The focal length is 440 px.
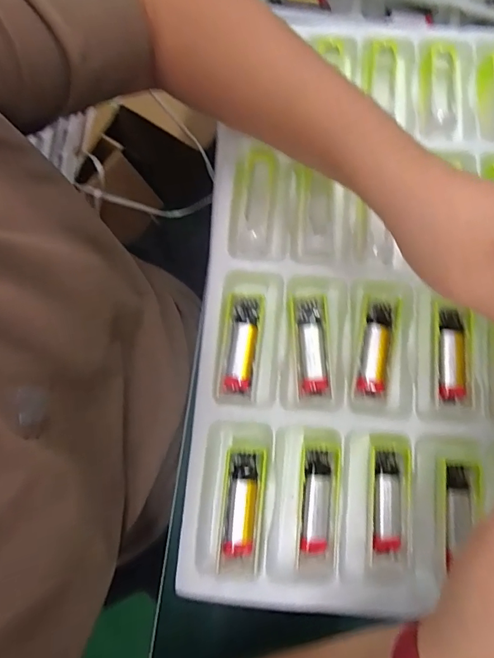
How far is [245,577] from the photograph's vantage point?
31.6 cm

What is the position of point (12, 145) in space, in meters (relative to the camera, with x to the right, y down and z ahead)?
(-0.129, -0.103, 0.253)

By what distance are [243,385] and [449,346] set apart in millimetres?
155

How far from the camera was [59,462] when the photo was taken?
29.0cm

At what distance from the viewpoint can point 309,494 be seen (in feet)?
1.04

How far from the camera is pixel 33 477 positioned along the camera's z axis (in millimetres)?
267

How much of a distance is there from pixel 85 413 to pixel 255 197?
8.16 inches

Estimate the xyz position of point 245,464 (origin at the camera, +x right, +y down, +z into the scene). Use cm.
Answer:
(0.1, 9.5, 33.1)

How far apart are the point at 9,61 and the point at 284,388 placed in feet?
0.84

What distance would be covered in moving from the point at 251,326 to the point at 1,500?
178 millimetres

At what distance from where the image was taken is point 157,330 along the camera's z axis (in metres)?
0.43

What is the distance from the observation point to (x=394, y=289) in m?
0.33

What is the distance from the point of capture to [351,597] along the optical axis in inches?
12.11

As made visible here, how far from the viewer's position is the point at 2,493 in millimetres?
245

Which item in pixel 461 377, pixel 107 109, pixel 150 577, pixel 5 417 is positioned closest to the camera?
pixel 5 417

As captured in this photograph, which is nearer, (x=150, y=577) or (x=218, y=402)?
(x=218, y=402)

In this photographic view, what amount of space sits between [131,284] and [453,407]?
0.28 metres

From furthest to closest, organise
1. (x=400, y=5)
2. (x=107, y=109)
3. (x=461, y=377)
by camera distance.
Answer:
(x=107, y=109)
(x=400, y=5)
(x=461, y=377)

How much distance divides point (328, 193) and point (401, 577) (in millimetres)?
284

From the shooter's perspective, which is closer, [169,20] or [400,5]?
[169,20]

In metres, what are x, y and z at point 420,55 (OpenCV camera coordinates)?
(0.154, -0.243, 0.355)

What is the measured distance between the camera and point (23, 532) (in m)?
0.26

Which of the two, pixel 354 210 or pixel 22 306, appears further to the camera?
pixel 354 210
